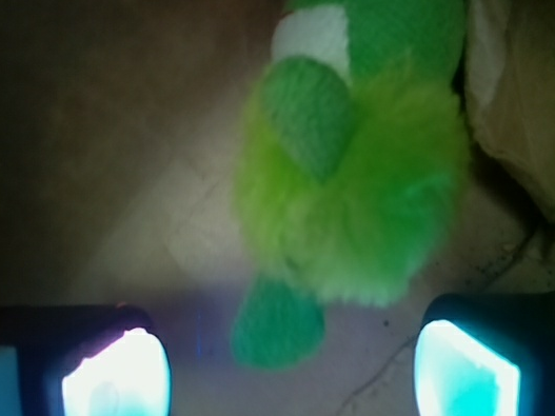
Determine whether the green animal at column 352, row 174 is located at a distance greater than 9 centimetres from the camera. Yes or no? No
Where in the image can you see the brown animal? The camera can't see the brown animal from here.
